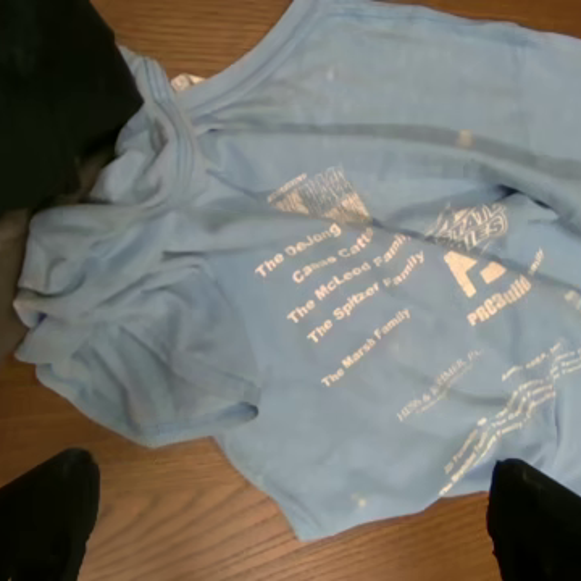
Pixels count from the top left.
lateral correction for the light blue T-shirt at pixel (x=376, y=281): Right
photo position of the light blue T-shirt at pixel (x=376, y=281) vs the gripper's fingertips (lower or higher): Higher
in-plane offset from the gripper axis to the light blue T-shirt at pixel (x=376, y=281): 6 cm right, 9 cm down
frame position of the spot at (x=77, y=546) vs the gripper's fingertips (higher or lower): Lower
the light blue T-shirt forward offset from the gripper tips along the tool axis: 28 cm
